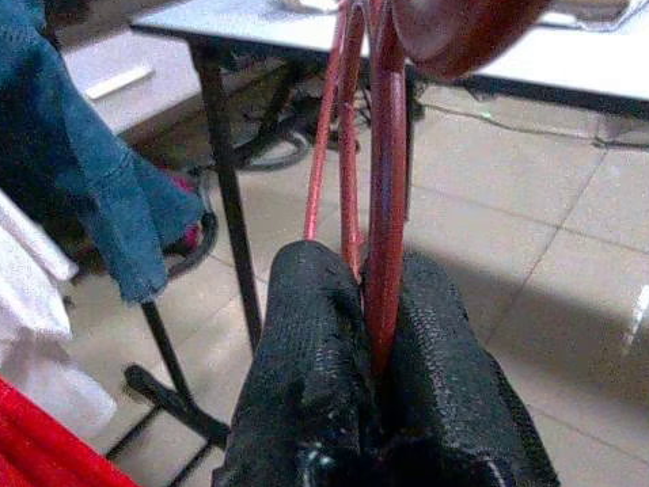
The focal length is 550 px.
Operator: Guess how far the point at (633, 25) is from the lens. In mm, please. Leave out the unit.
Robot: 497
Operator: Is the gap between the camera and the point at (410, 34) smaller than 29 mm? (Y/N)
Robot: N
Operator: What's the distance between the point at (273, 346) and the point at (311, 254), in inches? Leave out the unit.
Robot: 0.7
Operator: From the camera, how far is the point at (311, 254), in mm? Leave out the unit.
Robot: 79
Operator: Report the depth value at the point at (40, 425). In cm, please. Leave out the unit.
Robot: 29.6
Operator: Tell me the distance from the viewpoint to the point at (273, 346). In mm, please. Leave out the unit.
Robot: 65
